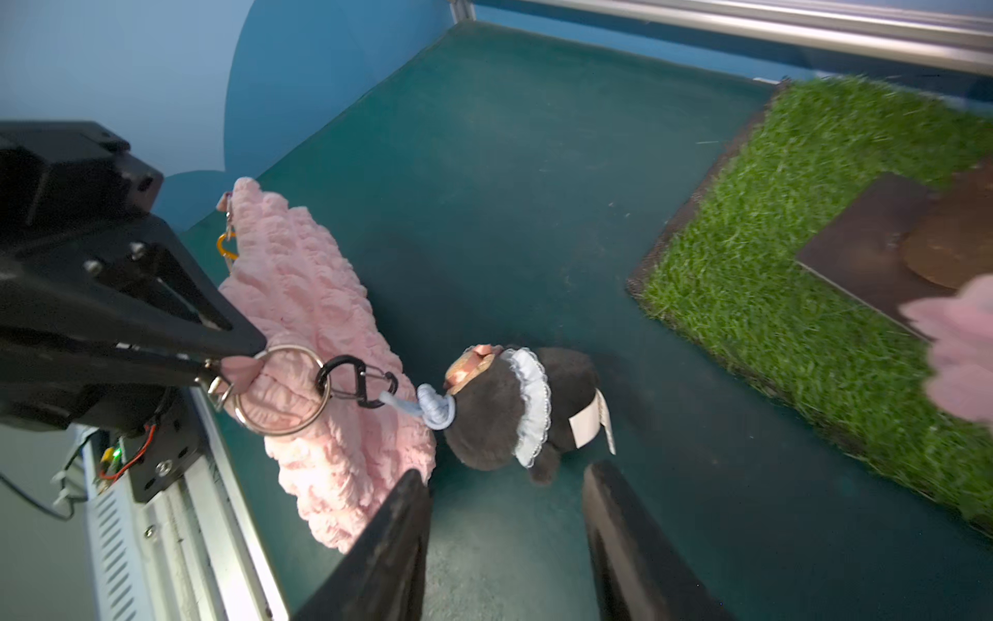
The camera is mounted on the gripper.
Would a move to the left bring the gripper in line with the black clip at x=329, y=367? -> Yes
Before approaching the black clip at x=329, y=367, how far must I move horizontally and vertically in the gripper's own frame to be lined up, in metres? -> 0.099 to the left, 0.032 down
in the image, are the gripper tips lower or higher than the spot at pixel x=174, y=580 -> Higher
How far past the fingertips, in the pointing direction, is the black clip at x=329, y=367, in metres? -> 0.095
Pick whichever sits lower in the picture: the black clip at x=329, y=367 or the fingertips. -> The fingertips
